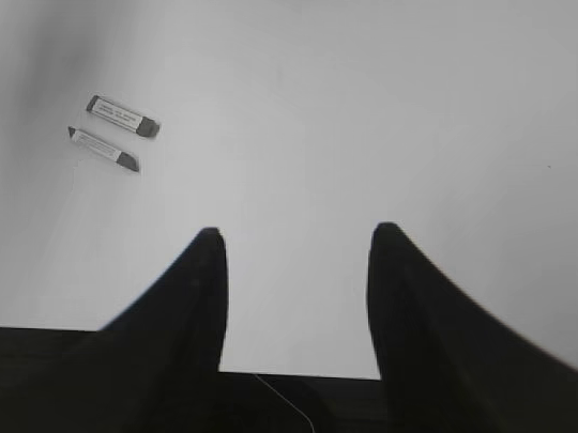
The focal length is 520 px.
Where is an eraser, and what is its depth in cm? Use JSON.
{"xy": [101, 106], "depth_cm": 44.3}
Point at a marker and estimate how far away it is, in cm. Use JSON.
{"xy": [81, 138], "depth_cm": 43.2}
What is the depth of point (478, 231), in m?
0.40
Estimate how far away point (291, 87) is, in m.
0.44
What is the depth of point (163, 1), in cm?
47.4
